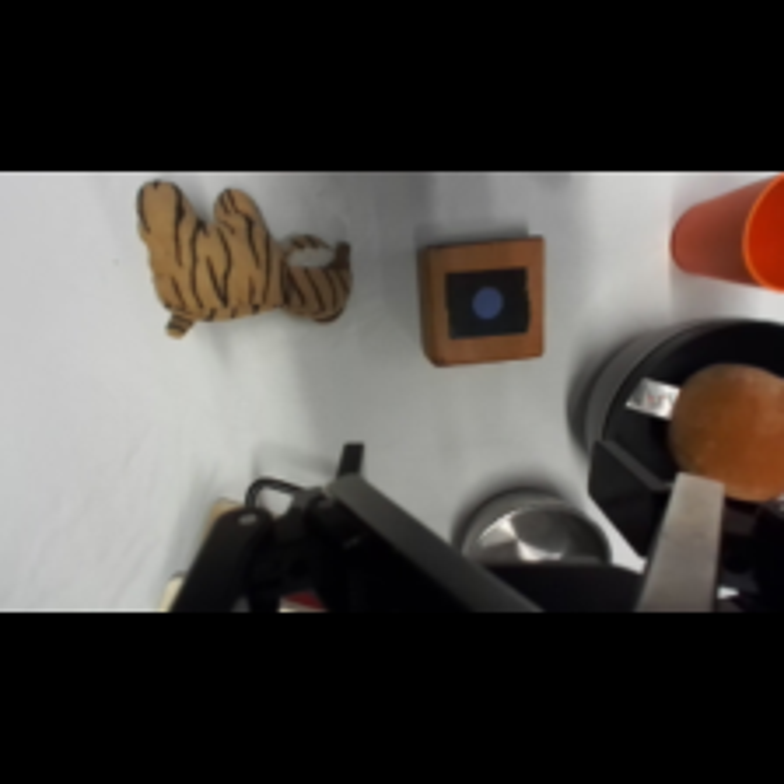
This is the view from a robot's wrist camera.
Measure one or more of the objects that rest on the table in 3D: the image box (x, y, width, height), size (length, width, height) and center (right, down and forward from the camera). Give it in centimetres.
tiger plush toy: [136, 182, 218, 158], [12.2, 8.8, 7.2], [-9.1, -9.2, 29.5] cm

